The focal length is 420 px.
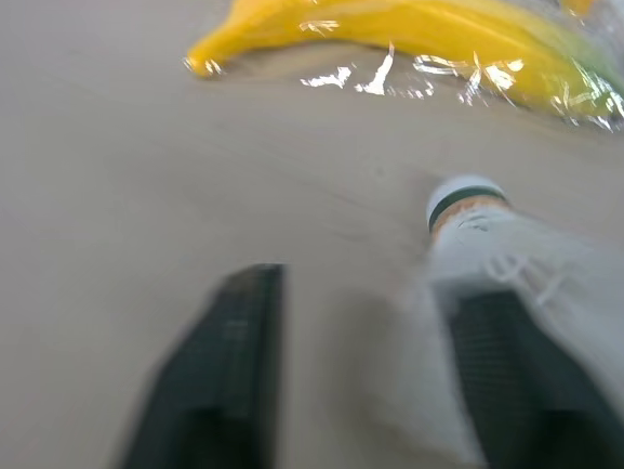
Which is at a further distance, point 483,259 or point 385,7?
point 385,7

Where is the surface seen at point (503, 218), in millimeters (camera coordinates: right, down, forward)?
(59, -5, 130)

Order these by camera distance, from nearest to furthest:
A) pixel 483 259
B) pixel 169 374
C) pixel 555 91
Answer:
pixel 169 374, pixel 483 259, pixel 555 91

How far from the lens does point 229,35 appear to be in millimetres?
208

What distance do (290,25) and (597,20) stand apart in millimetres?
167

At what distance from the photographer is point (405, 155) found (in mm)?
174

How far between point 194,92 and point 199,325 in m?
0.164

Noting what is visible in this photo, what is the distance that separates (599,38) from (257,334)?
0.259m

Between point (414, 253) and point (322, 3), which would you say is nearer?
point (414, 253)

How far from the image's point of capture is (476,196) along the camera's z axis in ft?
0.462

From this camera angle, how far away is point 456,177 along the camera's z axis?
0.162m

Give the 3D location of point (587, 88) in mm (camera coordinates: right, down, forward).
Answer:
(131, -69, 198)

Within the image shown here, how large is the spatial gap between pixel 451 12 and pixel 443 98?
0.160 feet

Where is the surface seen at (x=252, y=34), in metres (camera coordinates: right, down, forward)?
(-0.030, -0.101, 0.214)

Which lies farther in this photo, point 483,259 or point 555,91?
point 555,91

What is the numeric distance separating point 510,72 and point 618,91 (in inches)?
2.00

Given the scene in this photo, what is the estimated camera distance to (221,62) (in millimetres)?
218

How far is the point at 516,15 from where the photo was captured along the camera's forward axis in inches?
8.26

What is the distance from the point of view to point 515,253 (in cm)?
11.7

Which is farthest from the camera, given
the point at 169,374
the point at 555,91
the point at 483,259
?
the point at 555,91

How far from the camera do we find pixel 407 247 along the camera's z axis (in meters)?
0.140

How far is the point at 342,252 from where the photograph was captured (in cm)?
13.6

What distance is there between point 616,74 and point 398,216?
0.503ft
